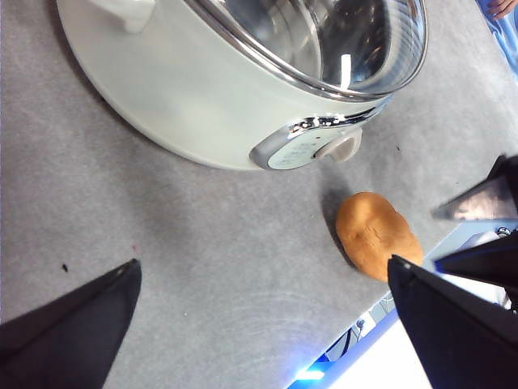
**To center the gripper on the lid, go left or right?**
right

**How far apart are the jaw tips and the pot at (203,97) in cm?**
11.4

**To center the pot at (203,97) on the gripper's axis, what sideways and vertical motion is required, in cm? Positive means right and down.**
[-3.4, -5.1]

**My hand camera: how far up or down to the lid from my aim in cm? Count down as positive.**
-8.5

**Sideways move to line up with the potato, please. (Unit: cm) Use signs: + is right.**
10.3

